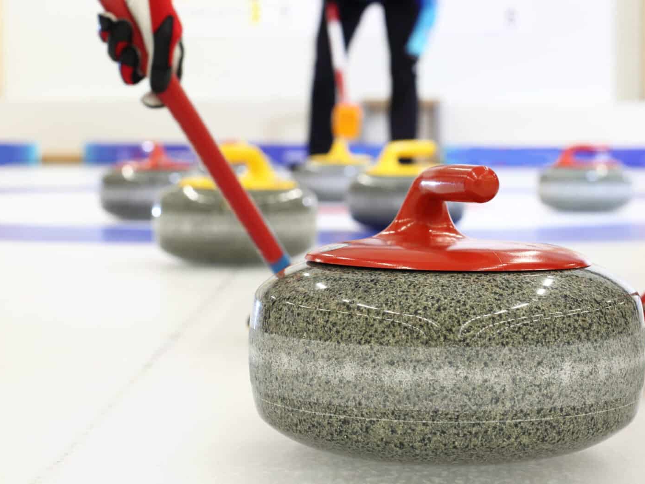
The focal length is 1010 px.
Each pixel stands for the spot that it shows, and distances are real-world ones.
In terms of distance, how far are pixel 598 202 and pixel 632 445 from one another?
2644 mm

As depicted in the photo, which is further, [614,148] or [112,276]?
[614,148]

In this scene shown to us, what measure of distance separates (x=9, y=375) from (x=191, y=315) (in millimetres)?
450

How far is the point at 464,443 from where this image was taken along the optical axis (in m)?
0.76

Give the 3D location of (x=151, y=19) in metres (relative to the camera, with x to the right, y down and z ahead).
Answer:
(-0.18, -0.23, 1.06)

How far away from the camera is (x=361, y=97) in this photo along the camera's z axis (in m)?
8.49

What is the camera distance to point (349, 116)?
157 inches

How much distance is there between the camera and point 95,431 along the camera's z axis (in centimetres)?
100

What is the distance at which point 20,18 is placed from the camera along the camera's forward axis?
8811mm

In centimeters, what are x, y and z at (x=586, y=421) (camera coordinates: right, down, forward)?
(21, 14, 79)

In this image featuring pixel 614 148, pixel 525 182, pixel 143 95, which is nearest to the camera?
pixel 143 95

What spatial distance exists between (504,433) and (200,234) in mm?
1483

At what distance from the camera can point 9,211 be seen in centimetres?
364

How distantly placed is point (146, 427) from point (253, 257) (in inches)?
48.7

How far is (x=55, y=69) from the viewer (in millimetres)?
8820

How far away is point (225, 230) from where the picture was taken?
2170 millimetres

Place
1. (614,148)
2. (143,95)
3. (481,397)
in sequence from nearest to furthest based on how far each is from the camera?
(481,397) < (143,95) < (614,148)

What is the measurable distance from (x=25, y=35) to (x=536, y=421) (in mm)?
8688

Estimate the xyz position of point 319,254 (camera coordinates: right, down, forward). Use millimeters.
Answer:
(-2, 11, 896)

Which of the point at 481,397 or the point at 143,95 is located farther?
the point at 143,95

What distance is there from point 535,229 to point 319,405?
2.29 m

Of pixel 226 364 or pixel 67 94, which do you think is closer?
pixel 226 364

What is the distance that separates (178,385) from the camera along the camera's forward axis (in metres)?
1.19
